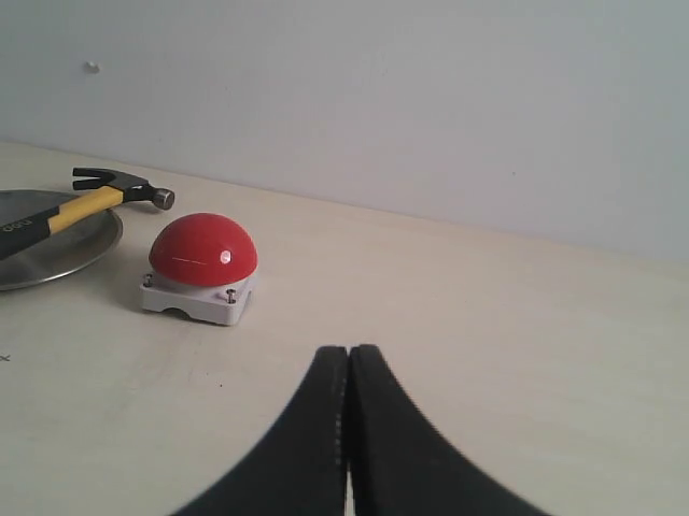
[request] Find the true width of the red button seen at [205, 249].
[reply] about 3.4 inches
